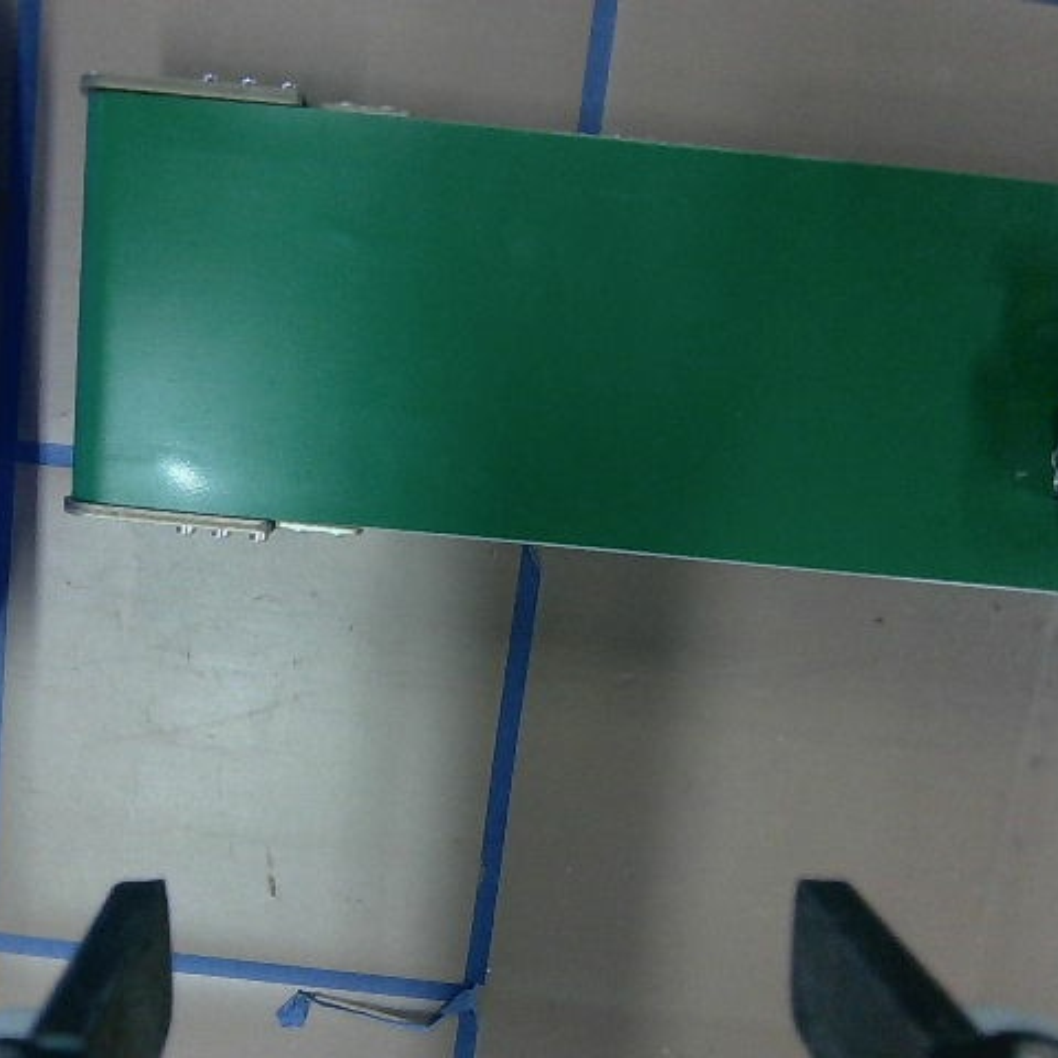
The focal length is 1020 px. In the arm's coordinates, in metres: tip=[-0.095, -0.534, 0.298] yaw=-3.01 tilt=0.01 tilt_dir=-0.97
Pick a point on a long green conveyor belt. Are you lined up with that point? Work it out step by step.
Long green conveyor belt: pixel (358, 318)
Where the gripper would land: (447, 589)
Gap right in the image ≈ -0.033 m
Gap up in the image ≈ 0.114 m
Image right, in the arm's axes = (cos(yaw), sin(yaw)) = (cos(-3.01), sin(-3.01)) = (-0.991, -0.131)
Image up, in the arm's axes = (-sin(yaw), cos(yaw)) = (0.131, -0.991)
Move = gap right × image right + gap up × image up = -0.033 × (-0.991, -0.131) + 0.114 × (0.131, -0.991) = (0.048, -0.109) m
Goal = tip + move = (-0.095, -0.534) + (0.048, -0.109) = (-0.047, -0.643) m
Distance to move = √(0.048² + (-0.109)²) = 0.119 m
Lined up (within 0.02 m)? 0.119 ≥ 0.02, so no
